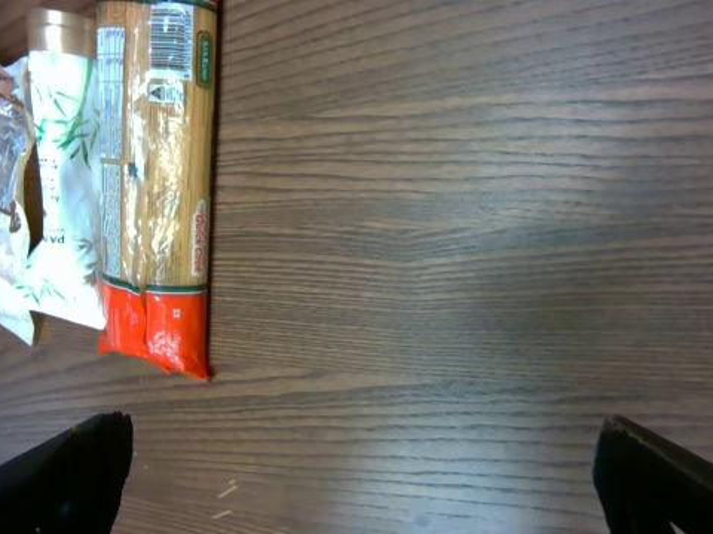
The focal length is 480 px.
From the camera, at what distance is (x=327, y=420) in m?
0.32

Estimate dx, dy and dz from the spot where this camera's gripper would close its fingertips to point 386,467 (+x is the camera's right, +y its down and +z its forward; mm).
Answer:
(19, 95, 215)

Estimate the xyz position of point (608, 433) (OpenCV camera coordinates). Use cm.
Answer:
(4.8, 3.2, 9.1)

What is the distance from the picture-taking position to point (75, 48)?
0.31 metres

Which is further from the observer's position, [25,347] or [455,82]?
[25,347]

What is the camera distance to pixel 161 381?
368 mm

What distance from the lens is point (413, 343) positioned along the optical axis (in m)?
0.29

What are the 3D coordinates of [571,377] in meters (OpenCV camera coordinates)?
(0.118, 0.061, 0.264)

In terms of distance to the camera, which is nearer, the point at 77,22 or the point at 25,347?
the point at 77,22

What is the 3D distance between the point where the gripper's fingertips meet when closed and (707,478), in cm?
5.7

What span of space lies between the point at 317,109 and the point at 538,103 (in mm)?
129

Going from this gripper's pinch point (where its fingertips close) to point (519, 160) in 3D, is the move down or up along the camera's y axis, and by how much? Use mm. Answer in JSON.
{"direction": "up", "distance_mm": 92}

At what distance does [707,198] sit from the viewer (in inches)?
9.15

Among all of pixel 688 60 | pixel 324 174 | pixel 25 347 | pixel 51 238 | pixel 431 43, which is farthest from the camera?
pixel 25 347

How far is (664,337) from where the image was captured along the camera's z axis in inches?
9.68

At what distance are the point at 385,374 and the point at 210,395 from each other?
0.451ft

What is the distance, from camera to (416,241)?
11.23 inches

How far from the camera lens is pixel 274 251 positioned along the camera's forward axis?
0.32 m

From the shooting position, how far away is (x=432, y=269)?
0.932 ft

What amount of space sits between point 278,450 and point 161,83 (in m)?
0.25

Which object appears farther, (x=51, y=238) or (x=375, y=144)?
(x=51, y=238)

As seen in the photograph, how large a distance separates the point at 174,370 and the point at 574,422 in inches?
10.84

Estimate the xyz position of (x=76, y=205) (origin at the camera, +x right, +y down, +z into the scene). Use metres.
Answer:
(-0.191, -0.042, 0.328)

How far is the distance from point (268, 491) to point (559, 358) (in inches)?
8.76

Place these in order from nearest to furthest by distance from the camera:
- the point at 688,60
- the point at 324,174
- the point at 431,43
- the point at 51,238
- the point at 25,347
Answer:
1. the point at 688,60
2. the point at 431,43
3. the point at 324,174
4. the point at 51,238
5. the point at 25,347

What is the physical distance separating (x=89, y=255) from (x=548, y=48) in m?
0.32

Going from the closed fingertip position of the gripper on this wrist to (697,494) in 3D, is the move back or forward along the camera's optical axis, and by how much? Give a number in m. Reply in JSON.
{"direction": "back", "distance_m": 0.029}
